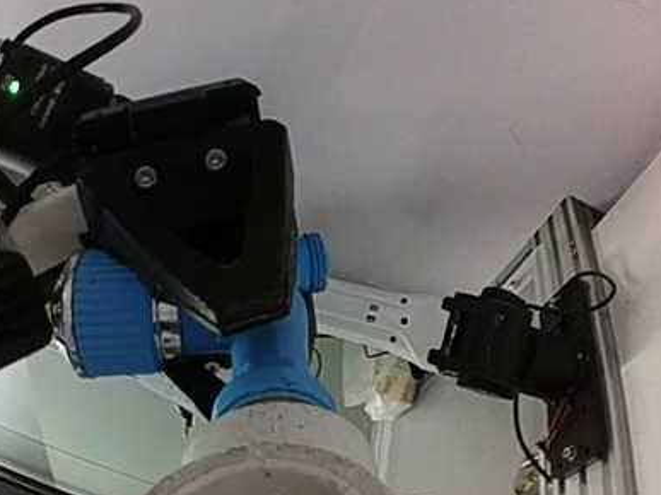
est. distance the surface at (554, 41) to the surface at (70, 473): 3326 millimeters
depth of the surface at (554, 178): 604 millimeters
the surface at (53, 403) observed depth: 2170 millimeters
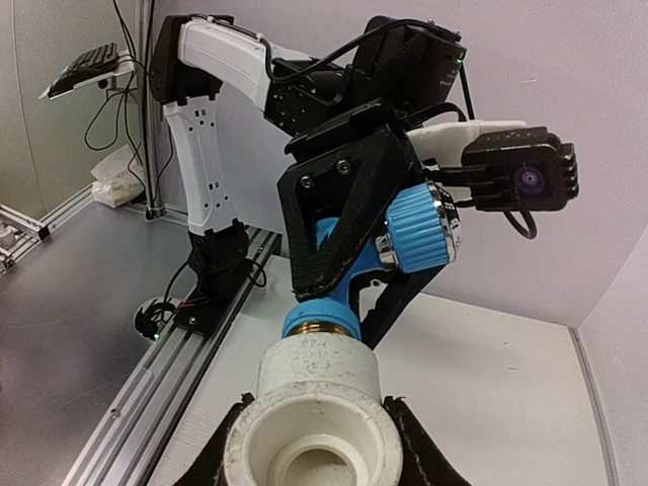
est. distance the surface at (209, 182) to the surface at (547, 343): 718 millimeters
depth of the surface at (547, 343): 608 millimeters
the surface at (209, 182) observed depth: 467 millimeters
